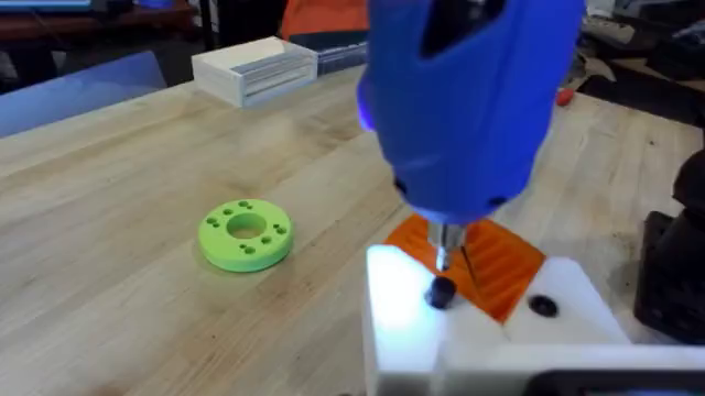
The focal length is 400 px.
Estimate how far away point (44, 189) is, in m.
0.431
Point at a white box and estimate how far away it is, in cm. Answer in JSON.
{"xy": [246, 73], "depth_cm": 61.6}
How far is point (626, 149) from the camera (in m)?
0.641
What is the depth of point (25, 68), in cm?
123.2
